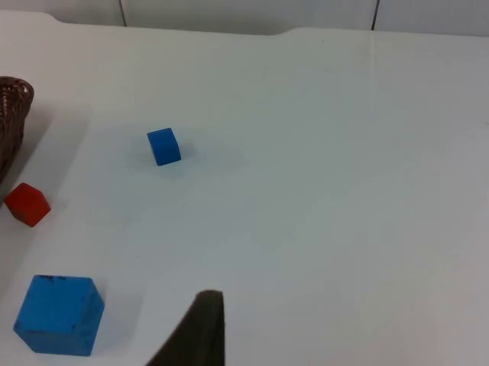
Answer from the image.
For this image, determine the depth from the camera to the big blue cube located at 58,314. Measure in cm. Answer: about 37.3 cm
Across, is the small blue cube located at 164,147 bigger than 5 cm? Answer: no
